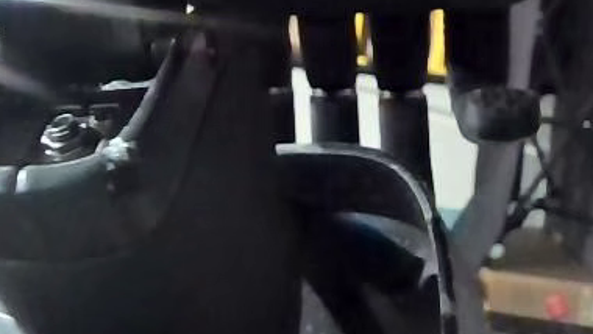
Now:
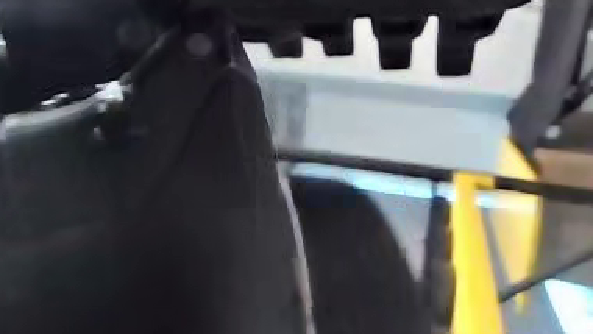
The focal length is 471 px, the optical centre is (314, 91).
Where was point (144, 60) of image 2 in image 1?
on the gripper
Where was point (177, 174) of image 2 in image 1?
on the gripper
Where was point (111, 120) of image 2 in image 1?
on the gripper
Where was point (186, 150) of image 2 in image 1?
on the gripper
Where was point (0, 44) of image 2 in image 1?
on the gripper
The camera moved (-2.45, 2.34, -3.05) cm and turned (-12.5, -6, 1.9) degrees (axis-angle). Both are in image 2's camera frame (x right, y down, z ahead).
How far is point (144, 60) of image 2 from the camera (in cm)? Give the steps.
Same point in image 1: it moves with the camera, so can't triangulate
Depth by eye ≈ 6.2 cm
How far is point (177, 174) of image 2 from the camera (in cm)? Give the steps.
Same point in image 1: it moves with the camera, so can't triangulate
Depth by eye ≈ 6.1 cm
